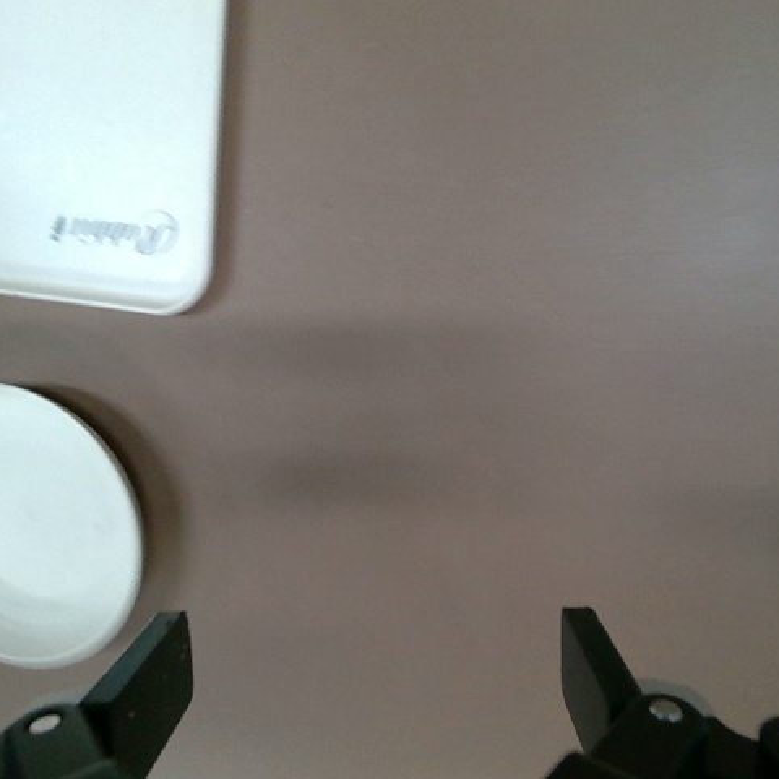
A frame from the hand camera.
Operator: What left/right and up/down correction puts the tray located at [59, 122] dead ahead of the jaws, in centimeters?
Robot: left 20.3 and up 19.6
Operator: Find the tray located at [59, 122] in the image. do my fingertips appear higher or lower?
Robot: lower
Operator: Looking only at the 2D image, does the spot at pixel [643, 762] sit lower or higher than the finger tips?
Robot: lower
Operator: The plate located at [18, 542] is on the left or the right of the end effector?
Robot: left
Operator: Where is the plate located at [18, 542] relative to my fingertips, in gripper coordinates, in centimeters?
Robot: left 27.0, down 7.9 and forward 27.4
